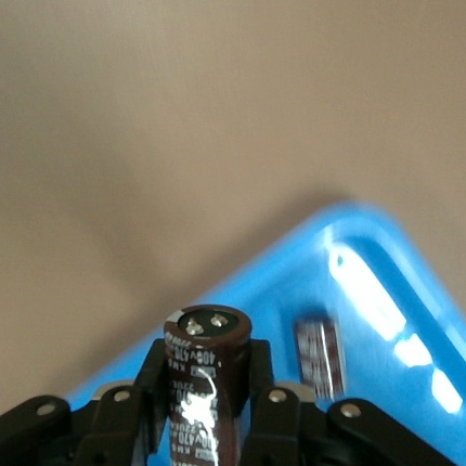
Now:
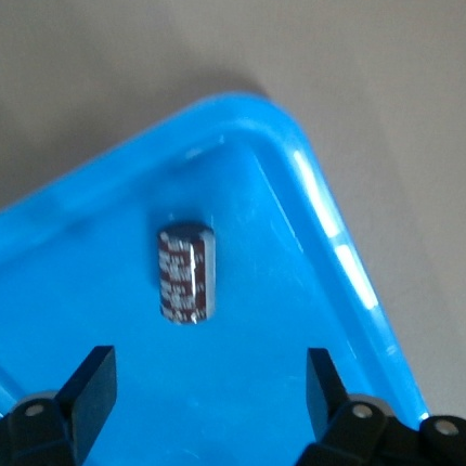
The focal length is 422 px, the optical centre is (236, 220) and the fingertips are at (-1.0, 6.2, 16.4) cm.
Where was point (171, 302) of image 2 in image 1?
[313, 381]
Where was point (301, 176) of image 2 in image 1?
[404, 265]
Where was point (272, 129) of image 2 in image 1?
[376, 227]
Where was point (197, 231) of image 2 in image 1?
[326, 318]
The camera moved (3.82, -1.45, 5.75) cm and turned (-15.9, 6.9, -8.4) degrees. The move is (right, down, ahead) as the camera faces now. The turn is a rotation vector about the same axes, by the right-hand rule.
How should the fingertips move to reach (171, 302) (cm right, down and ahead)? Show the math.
In image 1: (313, 381)
Lens distortion: small
Corrected for the turn = (313, 381) rotated by (15.9, -6.9, 8.4) degrees = (244, 261)
Disparity in x = 244 − 171 = 73 px
Pixels from centre = 244 − 236 = 8 px
Depth = (focal length × move right − pixels from centre × move ahead) / disparity = (422 × 3.82 − 8 × 5.75) / 73 = (1612.04 − 46) / 73 = 1566.04 / 73 = 21.5 cm
Right of the camera = (x − centre x) × depth / focal length = (171 − 236) × 21.5 / 422 = -3.3 cm
Down from the camera = (y − centre y) × depth / focal length = (302 − 220) × 21.5 / 422 = 4.2 cm
Offset = (right, down, depth) − fingertips = (-3.3, 4.2, 21.5) − (-1.0, 6.2, 16.4) = (-2.3, -2.0, 5.1) cm
Is that point where the fingertips would close? no
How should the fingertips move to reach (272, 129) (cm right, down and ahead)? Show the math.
In image 1: (376, 227)
Lens distortion: small
Corrected for the turn = (376, 227) rotated by (15.9, -6.9, 8.4) degrees = (331, 126)
Disparity in x = 331 − 272 = 59 px
Pixels from centre = 331 − 236 = 95 px
Depth = (focal length × move right − pixels from centre × move ahead) / disparity = (422 × 3.82 − 95 × 5.75) / 59 = (1612.04 − 546.25) / 59 = 1065.79 / 59 = 18.1 cm
Right of the camera = (x − centre x) × depth / focal length = (272 − 236) × 18.1 / 422 = 1.5 cm
Down from the camera = (y − centre y) × depth / focal length = (129 − 220) × 18.1 / 422 = -3.9 cm
Offset = (right, down, depth) − fingertips = (1.5, -3.9, 18.1) − (-1.0, 6.2, 16.4) = (2.5, -10.1, 1.7) cm
Is that point where the fingertips would close? no
